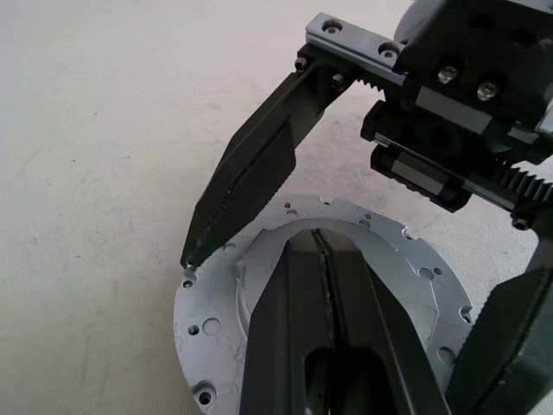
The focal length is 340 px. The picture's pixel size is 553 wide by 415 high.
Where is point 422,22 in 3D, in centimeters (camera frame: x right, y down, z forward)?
(3.9, -5.0, 8.9)

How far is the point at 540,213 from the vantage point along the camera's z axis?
3.80 inches

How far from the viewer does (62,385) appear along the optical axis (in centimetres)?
11.5

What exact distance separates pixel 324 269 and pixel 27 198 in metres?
0.164

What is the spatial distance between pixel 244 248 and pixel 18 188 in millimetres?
132

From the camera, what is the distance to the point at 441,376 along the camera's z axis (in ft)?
0.304

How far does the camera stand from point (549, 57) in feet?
0.244

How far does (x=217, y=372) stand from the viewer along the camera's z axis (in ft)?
0.310

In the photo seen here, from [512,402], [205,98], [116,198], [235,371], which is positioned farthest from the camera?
[205,98]

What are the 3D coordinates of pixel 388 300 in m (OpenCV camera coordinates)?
(0.022, 0.018, 0.067)

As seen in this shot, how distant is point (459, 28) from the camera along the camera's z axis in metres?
0.081

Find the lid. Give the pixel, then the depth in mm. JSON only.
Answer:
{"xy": [207, 320], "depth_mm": 104}

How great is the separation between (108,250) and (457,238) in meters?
0.171

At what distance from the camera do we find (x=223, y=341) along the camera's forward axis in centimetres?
10.0

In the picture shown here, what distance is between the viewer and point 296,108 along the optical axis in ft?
0.344

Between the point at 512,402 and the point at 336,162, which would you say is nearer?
the point at 512,402

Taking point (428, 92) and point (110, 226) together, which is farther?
point (110, 226)

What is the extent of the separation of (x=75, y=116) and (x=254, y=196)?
170 mm
